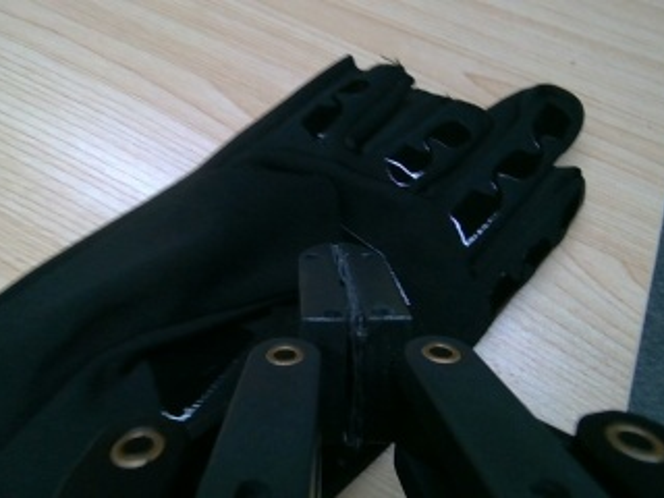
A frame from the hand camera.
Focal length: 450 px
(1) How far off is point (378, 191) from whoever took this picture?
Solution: 5.6 inches
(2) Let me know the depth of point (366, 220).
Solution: 5.4 inches
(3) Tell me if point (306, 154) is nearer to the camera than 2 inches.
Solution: no
